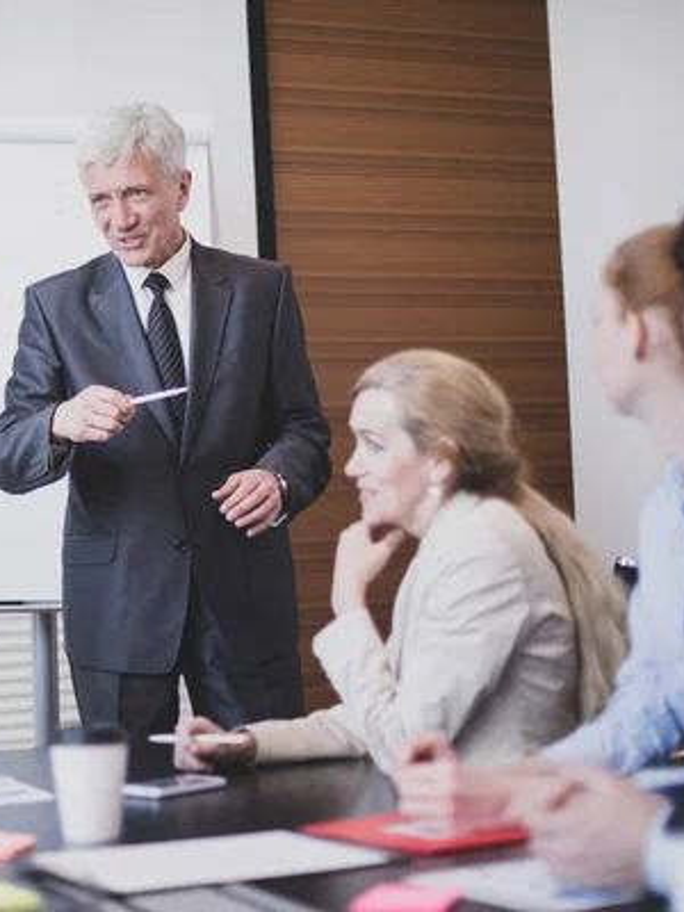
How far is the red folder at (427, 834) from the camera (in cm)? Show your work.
Edges: (305, 826), (515, 843)
Actual span ≈ 20.6 cm
Apparent span = √((515 − 305)² + (843 − 826)²) = 211 px
Focal length ≈ 1520 px
Distance from the camera = focal length × actual span ÷ apparent span = 1520 × 20.6 ÷ 211 = 148.4 cm
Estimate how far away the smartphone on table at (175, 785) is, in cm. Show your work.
Edges: (122, 795), (225, 779)
Actual span ≈ 12.8 cm
Apparent span = √((225 − 122)² + (795 − 779)²) = 104 px
Distance from the camera = focal length × actual span ÷ apparent span = 1520 × 12.8 ÷ 104 = 187.1 cm
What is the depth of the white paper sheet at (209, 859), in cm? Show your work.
Edges: (56, 877), (371, 848)
Actual span ≈ 29.6 cm
Apparent span = √((371 − 56)² + (877 − 848)²) = 316 px
Distance from the camera = focal length × actual span ÷ apparent span = 1520 × 29.6 ÷ 316 = 142.4 cm
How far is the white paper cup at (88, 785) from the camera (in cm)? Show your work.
Edges: (88, 727), (88, 846)
Actual span ≈ 12.3 cm
Apparent span = 846 − 727 = 119 px
Distance from the camera = focal length × actual span ÷ apparent span = 1520 × 12.3 ÷ 119 = 157.1 cm
